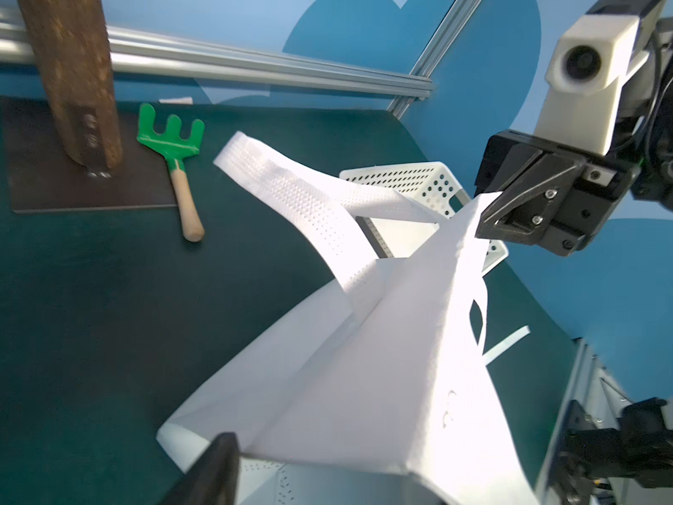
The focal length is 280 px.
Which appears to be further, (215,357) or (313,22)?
(313,22)

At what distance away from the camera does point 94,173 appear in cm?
29.3

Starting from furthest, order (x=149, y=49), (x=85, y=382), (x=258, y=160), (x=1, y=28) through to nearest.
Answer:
(x=149, y=49) → (x=1, y=28) → (x=85, y=382) → (x=258, y=160)

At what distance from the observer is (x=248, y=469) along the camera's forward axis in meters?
0.228

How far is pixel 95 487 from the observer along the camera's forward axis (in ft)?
0.610

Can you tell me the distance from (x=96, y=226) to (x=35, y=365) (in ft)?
0.407

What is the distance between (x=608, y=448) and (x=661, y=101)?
0.459 m

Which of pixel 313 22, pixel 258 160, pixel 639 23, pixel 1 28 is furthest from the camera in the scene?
pixel 313 22

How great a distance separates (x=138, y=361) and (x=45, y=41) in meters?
0.232

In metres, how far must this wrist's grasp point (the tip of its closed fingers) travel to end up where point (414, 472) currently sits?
0.039

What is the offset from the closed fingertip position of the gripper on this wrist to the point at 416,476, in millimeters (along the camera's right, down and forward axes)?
(20, -10, -32)

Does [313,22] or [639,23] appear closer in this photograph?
[639,23]

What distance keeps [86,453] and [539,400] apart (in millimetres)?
615

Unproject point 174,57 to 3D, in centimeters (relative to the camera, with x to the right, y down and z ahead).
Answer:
(-20.3, -22.8, 36.2)

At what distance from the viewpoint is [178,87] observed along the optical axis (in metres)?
0.403

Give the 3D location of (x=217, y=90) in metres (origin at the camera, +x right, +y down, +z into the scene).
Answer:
(-0.184, -0.232, 0.444)

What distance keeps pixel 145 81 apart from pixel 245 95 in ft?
0.479

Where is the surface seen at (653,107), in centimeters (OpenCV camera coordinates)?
(20.3, -8.7, 19.4)

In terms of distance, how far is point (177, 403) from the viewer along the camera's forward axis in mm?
233

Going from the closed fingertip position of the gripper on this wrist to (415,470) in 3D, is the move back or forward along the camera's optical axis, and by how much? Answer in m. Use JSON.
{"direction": "back", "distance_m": 0.032}

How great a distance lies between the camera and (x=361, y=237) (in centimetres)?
13.2

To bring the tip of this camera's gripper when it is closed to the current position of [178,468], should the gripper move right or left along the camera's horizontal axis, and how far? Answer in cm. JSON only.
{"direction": "left", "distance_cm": 12.3}

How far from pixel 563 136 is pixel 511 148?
3.6cm

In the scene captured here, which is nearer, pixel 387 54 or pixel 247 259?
pixel 247 259

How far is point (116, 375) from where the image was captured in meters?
0.222

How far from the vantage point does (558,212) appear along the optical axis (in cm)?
22.4

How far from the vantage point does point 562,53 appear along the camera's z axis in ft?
0.611
